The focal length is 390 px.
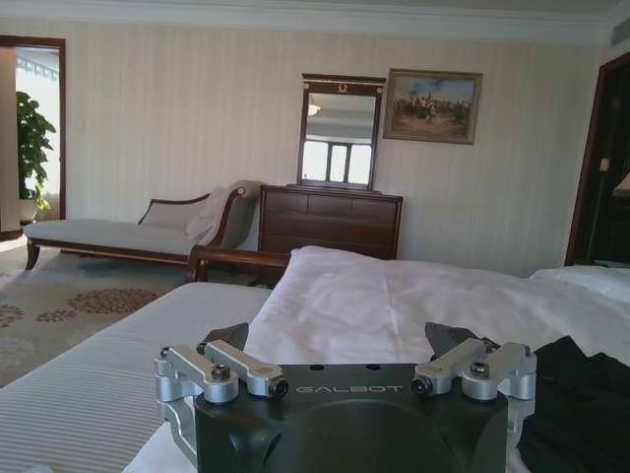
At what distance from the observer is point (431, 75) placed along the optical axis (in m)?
3.325

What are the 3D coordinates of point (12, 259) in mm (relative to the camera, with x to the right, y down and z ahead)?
(-2671, 164, 3378)

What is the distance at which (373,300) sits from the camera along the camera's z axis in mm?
952

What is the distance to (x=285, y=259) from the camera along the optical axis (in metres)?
1.688

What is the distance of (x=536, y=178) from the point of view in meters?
3.362

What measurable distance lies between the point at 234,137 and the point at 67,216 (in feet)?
6.082

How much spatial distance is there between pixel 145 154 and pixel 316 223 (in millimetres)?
1830

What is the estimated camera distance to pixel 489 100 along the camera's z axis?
3.318m

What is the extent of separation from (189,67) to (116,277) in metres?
1.963

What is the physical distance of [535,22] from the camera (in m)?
3.207

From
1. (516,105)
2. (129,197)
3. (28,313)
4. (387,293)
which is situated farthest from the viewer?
(129,197)

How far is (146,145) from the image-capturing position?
3.633 meters

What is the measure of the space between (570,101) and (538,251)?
1.303 meters

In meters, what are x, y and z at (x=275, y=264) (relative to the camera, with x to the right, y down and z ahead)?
(-0.179, 0.101, 1.683)

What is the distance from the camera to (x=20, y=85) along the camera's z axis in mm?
3928

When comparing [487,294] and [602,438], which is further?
[487,294]

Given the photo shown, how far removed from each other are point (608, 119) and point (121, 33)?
425.6cm

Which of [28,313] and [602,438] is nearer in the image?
[602,438]

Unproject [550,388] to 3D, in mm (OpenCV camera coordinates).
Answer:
(311, 196, 512)

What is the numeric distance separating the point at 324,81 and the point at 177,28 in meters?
1.431

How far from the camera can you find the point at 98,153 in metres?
3.679

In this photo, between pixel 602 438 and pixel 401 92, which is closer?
pixel 602 438

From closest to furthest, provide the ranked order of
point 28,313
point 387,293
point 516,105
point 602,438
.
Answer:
1. point 602,438
2. point 387,293
3. point 28,313
4. point 516,105
